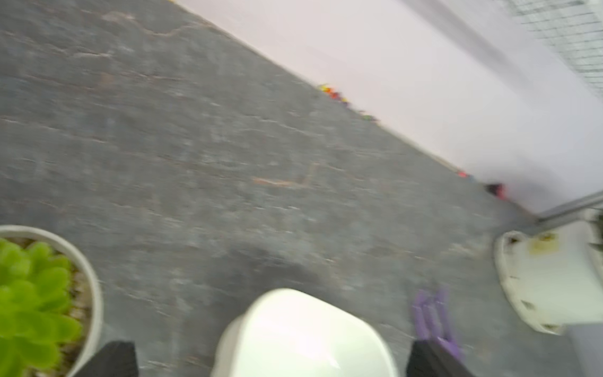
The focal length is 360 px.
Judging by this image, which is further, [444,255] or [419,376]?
[444,255]

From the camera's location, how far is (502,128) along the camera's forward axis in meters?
0.658

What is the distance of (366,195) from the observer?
0.526m

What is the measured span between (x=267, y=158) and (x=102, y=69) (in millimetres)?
206

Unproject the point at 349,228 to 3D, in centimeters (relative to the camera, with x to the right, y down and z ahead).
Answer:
(6.0, 4.7, 48.0)

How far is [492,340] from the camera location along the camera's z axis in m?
0.574

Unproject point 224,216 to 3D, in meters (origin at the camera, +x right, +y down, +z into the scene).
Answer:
(-0.082, 0.026, 0.372)

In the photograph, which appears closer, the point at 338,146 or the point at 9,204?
the point at 9,204

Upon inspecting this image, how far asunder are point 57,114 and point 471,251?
62.4 cm

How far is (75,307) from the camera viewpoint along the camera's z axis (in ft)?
0.642

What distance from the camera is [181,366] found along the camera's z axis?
0.297 m

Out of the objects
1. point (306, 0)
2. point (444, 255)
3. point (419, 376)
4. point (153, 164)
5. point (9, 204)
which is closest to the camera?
point (419, 376)

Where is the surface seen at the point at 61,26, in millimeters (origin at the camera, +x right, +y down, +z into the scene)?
(-249, -157, 334)

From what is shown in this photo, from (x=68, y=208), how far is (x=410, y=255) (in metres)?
0.433

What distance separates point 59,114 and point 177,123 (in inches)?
4.50

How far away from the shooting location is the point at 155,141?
0.354 meters

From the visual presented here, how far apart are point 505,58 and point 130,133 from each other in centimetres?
52.5

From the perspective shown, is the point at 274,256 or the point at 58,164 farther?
the point at 274,256

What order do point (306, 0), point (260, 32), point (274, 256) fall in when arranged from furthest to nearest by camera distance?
point (260, 32) → point (306, 0) → point (274, 256)

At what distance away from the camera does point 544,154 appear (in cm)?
71.4

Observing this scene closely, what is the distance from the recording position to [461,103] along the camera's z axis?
610 mm

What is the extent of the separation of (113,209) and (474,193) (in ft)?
2.123

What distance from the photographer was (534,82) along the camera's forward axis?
0.579 metres
